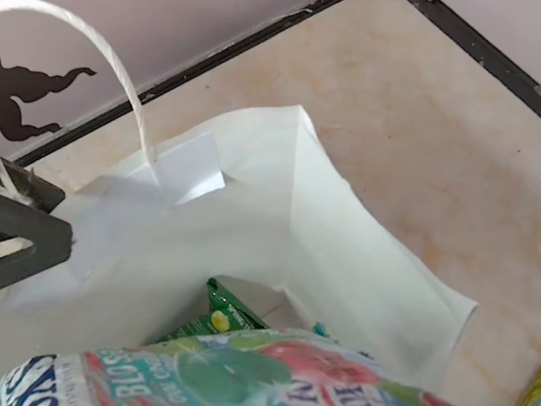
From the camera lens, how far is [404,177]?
54.9 cm

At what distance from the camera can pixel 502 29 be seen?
2.070ft

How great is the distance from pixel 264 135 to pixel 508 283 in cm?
34.0

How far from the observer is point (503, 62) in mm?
633

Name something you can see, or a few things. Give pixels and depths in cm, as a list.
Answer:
- green packet [217,303]: 36.7 cm

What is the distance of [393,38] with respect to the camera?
0.640 m

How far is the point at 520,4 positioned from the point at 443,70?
91 mm

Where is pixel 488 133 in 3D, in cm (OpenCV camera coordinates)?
(21.5, -6.6, 57.7)

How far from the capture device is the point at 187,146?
0.242 meters

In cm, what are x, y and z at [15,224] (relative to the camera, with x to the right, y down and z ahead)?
(-9.8, 0.8, 17.4)

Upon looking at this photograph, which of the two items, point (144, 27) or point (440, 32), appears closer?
point (144, 27)

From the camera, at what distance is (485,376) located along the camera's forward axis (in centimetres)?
45.8

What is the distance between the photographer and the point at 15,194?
0.675 feet

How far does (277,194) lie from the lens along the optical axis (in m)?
0.296

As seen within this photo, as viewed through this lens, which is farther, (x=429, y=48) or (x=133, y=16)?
(x=429, y=48)

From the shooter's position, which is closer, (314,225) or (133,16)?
(314,225)

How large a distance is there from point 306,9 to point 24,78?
1.296 feet

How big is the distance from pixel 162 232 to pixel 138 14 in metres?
0.387
